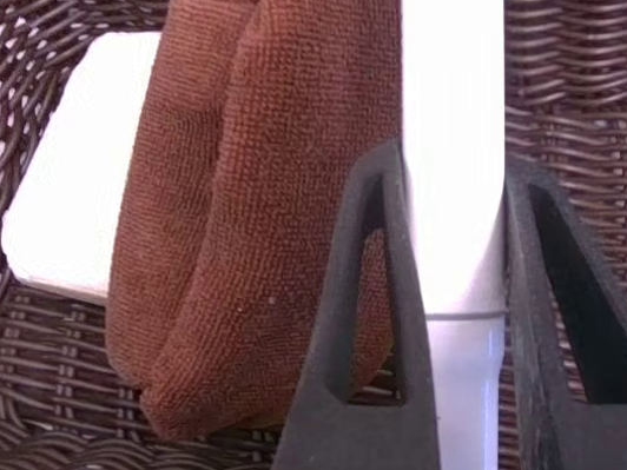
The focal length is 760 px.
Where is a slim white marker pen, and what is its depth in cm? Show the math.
Position in the image: (449, 7)
Opposite edges: (403, 148), (503, 147)
Span in the image = sqrt((503 - 403)^2 + (148 - 147)^2) = 100 px
Physical span ≈ 1.7 cm
Depth = focal length * physical span / span in the image = 760 * 1.7 / 100 = 12.9 cm
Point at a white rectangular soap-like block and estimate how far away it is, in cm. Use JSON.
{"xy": [84, 172], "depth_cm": 22.7}
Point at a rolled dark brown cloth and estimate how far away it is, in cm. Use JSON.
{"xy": [256, 147], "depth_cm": 15.6}
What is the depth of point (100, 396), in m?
0.235
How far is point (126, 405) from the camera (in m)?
0.233
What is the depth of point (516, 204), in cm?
12.3
